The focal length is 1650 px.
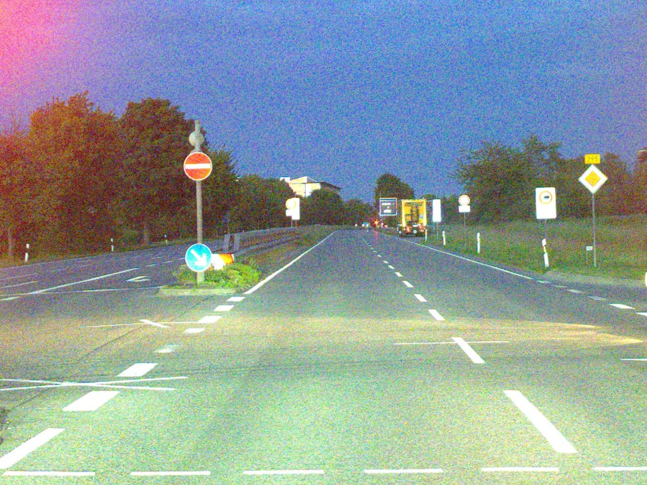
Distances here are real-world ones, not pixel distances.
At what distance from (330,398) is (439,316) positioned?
40.5 feet

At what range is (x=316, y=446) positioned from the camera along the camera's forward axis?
1119 cm

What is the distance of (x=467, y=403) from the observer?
1382 cm

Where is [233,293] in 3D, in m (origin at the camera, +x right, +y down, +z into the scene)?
(-1.82, 1.03, 33.39)

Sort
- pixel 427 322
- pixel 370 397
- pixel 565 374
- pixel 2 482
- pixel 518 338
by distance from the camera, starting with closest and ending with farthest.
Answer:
pixel 2 482
pixel 370 397
pixel 565 374
pixel 518 338
pixel 427 322

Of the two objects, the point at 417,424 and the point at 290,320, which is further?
the point at 290,320

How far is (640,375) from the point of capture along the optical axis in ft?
53.9

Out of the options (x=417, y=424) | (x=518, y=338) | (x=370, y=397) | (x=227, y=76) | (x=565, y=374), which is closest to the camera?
(x=417, y=424)

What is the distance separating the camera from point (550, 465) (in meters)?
10.3

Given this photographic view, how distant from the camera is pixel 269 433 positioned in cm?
1205

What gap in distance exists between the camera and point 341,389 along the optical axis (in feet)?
49.7

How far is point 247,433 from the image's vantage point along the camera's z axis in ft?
39.2

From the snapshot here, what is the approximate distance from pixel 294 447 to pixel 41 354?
8.87 metres

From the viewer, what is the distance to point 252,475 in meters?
9.89

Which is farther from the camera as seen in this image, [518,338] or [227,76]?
[227,76]

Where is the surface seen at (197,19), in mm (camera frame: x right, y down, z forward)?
(-2675, -4703, 34944)

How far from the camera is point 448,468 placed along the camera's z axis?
10.2m

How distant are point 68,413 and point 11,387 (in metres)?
2.23

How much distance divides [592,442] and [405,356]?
24.5ft

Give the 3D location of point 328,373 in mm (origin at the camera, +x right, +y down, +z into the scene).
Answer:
(49, 1317, 16670)

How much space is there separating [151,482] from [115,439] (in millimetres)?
2047

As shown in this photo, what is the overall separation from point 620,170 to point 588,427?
34106 mm
